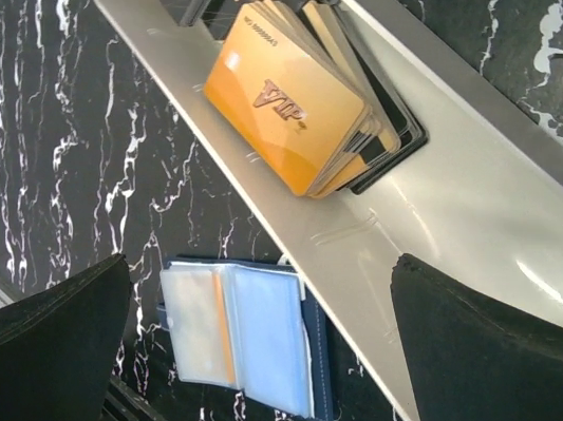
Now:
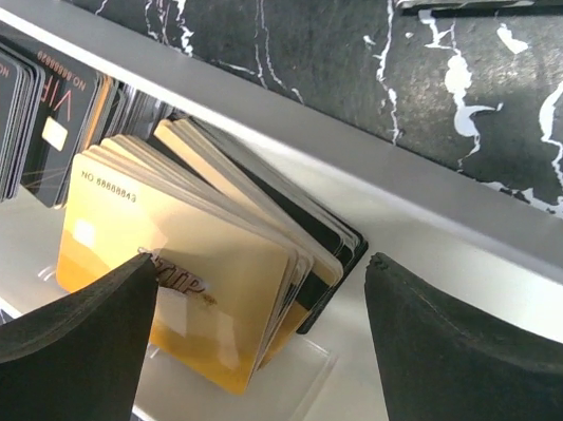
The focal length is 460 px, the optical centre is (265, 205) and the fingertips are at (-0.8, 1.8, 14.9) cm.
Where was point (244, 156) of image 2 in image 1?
[359, 44]
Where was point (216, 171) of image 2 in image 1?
[336, 45]
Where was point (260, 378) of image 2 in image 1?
[316, 204]
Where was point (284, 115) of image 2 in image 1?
[403, 19]
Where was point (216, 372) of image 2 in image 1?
[289, 177]
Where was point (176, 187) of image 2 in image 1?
[305, 44]
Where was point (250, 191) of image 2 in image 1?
[355, 65]
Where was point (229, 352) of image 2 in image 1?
[302, 164]
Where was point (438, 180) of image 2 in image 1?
[497, 104]
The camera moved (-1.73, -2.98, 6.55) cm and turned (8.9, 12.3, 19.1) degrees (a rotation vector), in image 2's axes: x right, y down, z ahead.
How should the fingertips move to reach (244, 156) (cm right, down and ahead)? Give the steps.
Same point in image 1: (359, 44)
Lens distortion: small
Corrected for the turn = (359, 44) rotated by (-8.9, -12.3, -19.1) degrees = (216, 116)
Disparity in y = 116 - 156 = -40 px
Pixels from centre = 116 - 205 = -89 px
Depth = (focal length × move down - pixels from centre × move ahead) / disparity = (460 × (-2.98) - (-89) × 6.55) / (-40) = (-1370.8 - (-582.95)) / (-40) = -787.85 / (-40) = 19.7 cm
Right of the camera = (x - centre x) × depth / focal length = (244 - 265) × 19.7 / 460 = -0.9 cm
Down from the camera = (y - centre y) × depth / focal length = (156 - 205) × 19.7 / 460 = -2.1 cm
Offset = (right, down, depth) - fingertips = (-0.9, -2.1, 19.7) - (-0.8, 1.8, 14.9) = (-0.1, -3.9, 4.8) cm
Between the fingers? no
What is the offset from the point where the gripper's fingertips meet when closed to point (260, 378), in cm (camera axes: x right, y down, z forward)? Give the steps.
Same point in image 1: (316, 204)
Lens distortion: small
Corrected for the turn = (316, 204) rotated by (-8.9, -12.3, -19.1) degrees = (227, 275)
Disparity in y = 275 - 378 = -103 px
Pixels from centre = 275 - 205 = 70 px
Depth = (focal length × move down - pixels from centre × move ahead) / disparity = (460 × (-2.98) - 70 × 6.55) / (-103) = (-1370.8 - 458.5) / (-103) = -1829.3 / (-103) = 17.8 cm
Right of the camera = (x - centre x) × depth / focal length = (260 - 265) × 17.8 / 460 = -0.2 cm
Down from the camera = (y - centre y) × depth / focal length = (378 - 205) × 17.8 / 460 = 6.7 cm
Offset = (right, down, depth) - fingertips = (-0.2, 6.7, 17.8) - (-0.8, 1.8, 14.9) = (0.6, 4.9, 2.9) cm
Between the fingers? no
